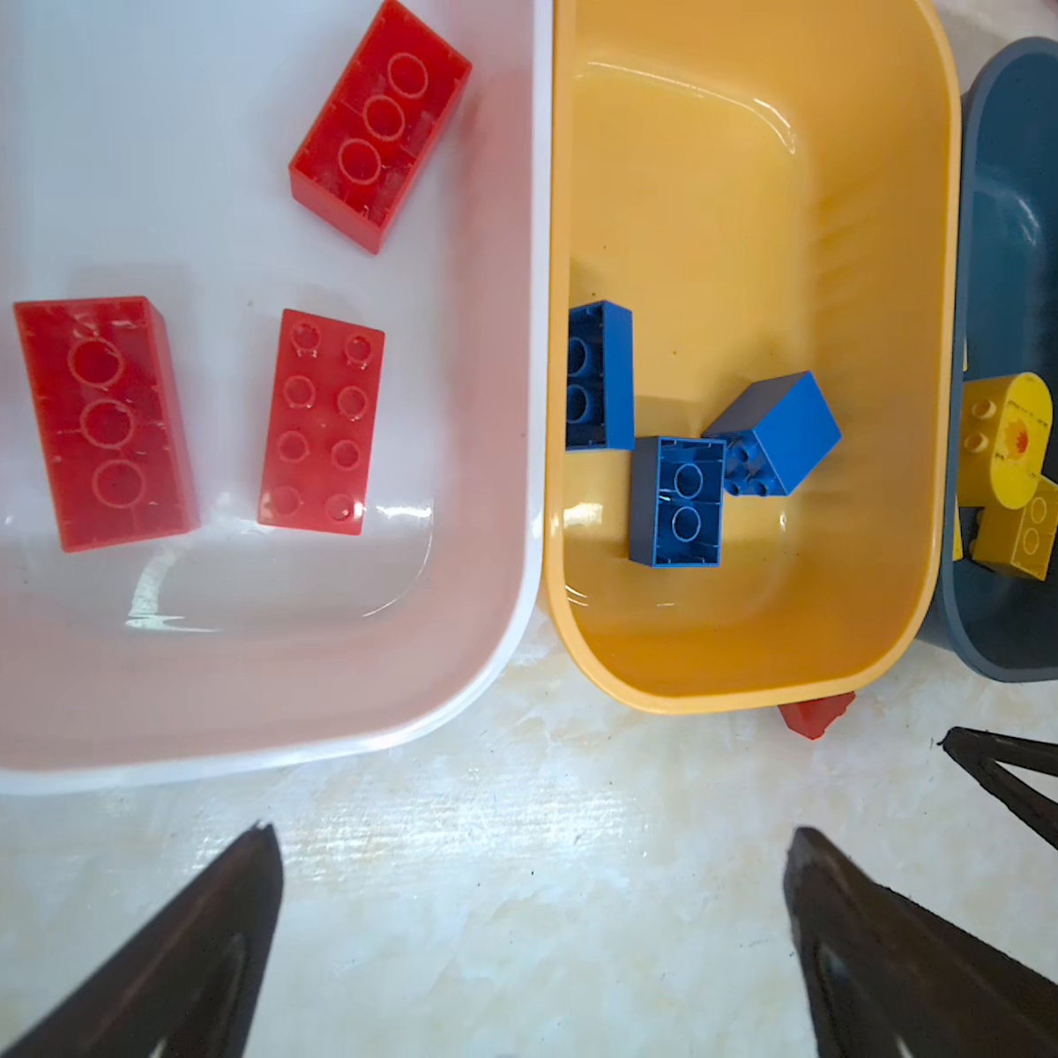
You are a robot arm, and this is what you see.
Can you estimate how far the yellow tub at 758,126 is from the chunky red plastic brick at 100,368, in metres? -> I'd say 0.27 metres.
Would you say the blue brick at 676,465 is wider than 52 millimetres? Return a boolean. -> False
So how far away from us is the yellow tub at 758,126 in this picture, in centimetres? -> About 26 centimetres.
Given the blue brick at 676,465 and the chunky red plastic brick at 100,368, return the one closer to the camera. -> The chunky red plastic brick is nearer the lens.
